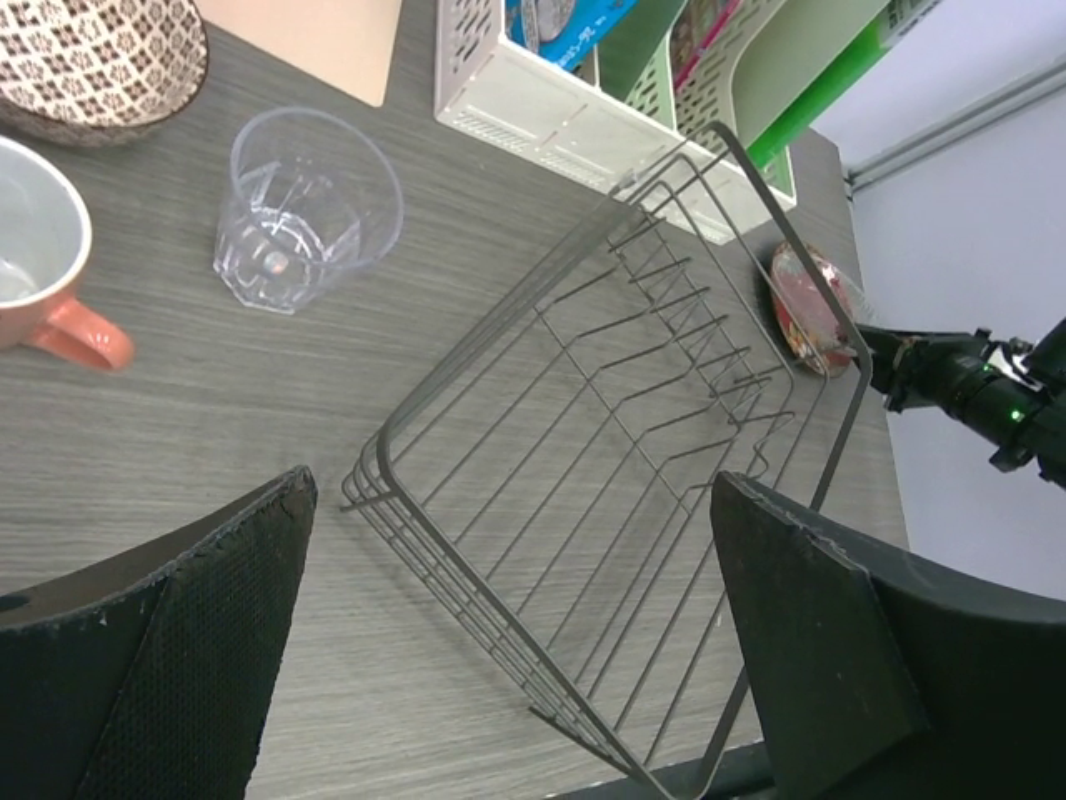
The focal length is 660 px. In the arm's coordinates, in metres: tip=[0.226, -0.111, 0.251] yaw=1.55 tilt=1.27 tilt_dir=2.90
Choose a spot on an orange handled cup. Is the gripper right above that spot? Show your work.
Orange handled cup: pixel (45, 229)
Spot straight below the gripper: (253, 560)
Offset right in the image ≈ -0.112 m
Offset up in the image ≈ 0.125 m
Image right, in the arm's axes = (cos(yaw), sin(yaw)) = (cos(1.55), sin(1.55)) = (0.021, 1.000)
Image up, in the arm's axes = (-sin(yaw), cos(yaw)) = (-1.000, 0.021)
Move = offset right × image right + offset up × image up = -0.112 × (0.021, 1.000) + 0.125 × (-1.000, 0.021) = (-0.127, -0.109) m
New position = tip + move = (0.226, -0.111) + (-0.127, -0.109) = (0.099, -0.220) m
Length of the move = √((-0.127)² + (-0.109)²) = 0.167 m
Lined up (within 0.02 m)? 0.167 ≥ 0.02, so no
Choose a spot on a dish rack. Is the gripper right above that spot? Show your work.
Dish rack: pixel (538, 475)
Spot straight below the gripper: (253, 560)
Offset right in the image ≈ 0.182 m
Offset up in the image ≈ 0.066 m
Image right, in the arm's axes = (cos(yaw), sin(yaw)) = (cos(1.55), sin(1.55)) = (0.021, 1.000)
Image up, in the arm's axes = (-sin(yaw), cos(yaw)) = (-1.000, 0.021)
Move = offset right × image right + offset up × image up = 0.182 × (0.021, 1.000) + 0.066 × (-1.000, 0.021) = (-0.062, 0.183) m
New position = tip + move = (0.226, -0.111) + (-0.062, 0.183) = (0.164, 0.072) m
Length of the move = √((-0.062)² + 0.183²) = 0.193 m
Lined up (within 0.02 m)? 0.193 ≥ 0.02, so no
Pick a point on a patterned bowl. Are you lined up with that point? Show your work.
Patterned bowl: pixel (94, 70)
Spot straight below the gripper: (253, 560)
Offset right in the image ≈ -0.113 m
Offset up in the image ≈ 0.240 m
Image right, in the arm's axes = (cos(yaw), sin(yaw)) = (cos(1.55), sin(1.55)) = (0.021, 1.000)
Image up, in the arm's axes = (-sin(yaw), cos(yaw)) = (-1.000, 0.021)
Move = offset right × image right + offset up × image up = -0.113 × (0.021, 1.000) + 0.240 × (-1.000, 0.021) = (-0.242, -0.108) m
New position = tip + move = (0.226, -0.111) + (-0.242, -0.108) = (-0.016, -0.219) m
Length of the move = √((-0.242)² + (-0.108)²) = 0.265 m
Lined up (within 0.02 m)? 0.265 ≥ 0.02, so no
